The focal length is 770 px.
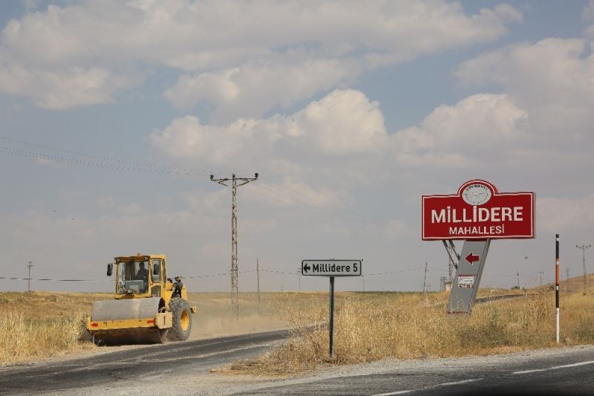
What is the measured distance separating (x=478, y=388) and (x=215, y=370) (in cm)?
704

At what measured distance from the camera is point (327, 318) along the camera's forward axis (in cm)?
1959

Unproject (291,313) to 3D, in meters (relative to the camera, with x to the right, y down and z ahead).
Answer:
(-0.14, 2.90, 19.38)

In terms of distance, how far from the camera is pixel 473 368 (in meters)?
14.7

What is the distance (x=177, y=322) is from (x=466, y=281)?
11107mm

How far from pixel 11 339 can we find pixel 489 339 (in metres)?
13.7

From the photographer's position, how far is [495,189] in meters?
30.6

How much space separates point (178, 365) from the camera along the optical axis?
63.5ft

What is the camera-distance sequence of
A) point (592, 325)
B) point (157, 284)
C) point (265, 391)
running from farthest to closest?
point (157, 284) → point (592, 325) → point (265, 391)

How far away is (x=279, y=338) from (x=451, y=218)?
862 cm

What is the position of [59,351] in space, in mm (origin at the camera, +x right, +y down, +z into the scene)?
(-7563, 4876, 24656)

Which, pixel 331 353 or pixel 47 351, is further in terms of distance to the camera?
pixel 47 351

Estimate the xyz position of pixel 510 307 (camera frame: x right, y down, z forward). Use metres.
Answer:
(7.86, 4.02, 28.48)

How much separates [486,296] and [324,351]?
48.0 m

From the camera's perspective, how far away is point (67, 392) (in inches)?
561

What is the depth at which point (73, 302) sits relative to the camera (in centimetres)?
6950

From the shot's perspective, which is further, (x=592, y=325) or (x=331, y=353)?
(x=592, y=325)

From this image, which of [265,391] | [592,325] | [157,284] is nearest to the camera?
[265,391]

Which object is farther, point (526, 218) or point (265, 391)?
point (526, 218)

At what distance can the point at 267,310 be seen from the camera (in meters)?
52.0

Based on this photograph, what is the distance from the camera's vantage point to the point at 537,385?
12.2m

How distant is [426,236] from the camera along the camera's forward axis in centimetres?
3183

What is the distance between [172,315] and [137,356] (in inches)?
204
